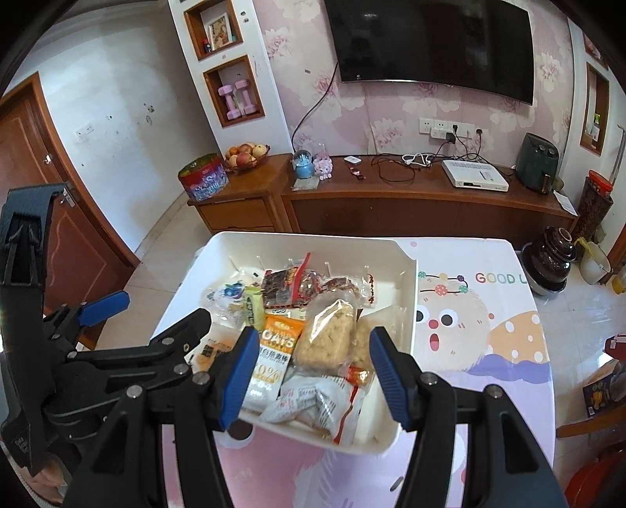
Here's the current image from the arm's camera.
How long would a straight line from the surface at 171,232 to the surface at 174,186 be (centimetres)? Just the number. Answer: 58
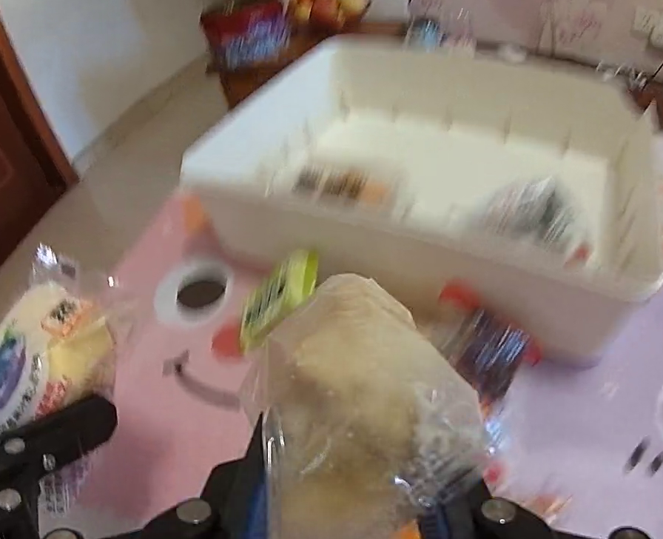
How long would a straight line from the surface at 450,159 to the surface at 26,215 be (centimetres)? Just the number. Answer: 210
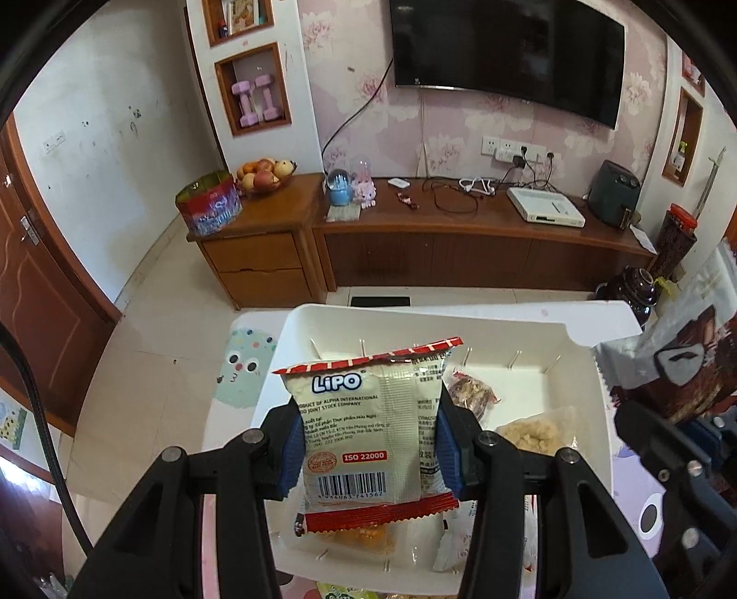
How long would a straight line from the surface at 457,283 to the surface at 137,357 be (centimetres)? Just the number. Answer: 171
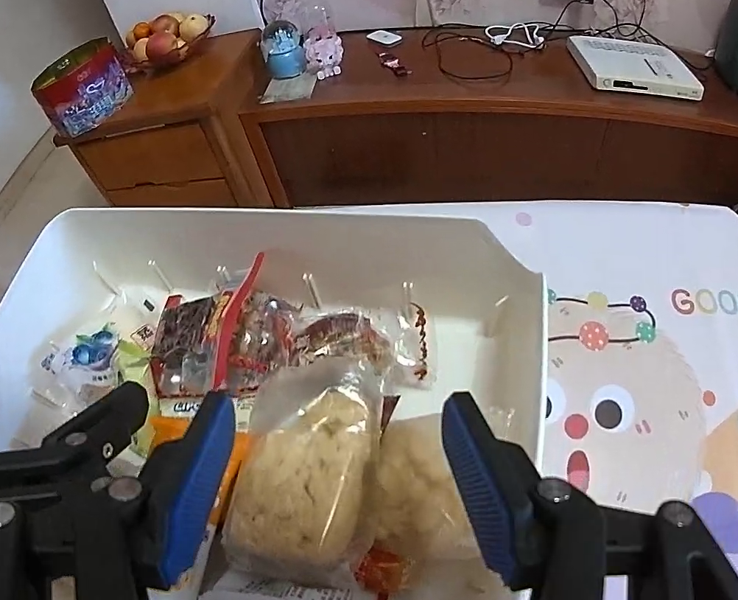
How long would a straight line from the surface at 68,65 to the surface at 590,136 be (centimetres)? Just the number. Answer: 133
